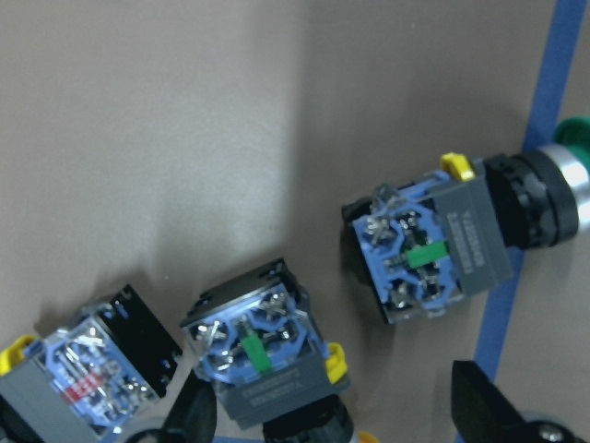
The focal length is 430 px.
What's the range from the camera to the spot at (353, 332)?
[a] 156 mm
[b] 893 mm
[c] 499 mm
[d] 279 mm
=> [a] 156 mm
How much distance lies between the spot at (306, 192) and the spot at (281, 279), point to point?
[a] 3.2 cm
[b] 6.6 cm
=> [a] 3.2 cm
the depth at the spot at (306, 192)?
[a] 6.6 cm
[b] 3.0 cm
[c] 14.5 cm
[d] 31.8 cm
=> [c] 14.5 cm
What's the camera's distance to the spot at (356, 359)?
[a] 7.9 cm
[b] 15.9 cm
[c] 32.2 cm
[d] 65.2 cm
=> [b] 15.9 cm
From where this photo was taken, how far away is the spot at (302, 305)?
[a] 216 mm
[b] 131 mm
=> [b] 131 mm
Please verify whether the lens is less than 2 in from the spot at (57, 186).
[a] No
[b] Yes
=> [a] No
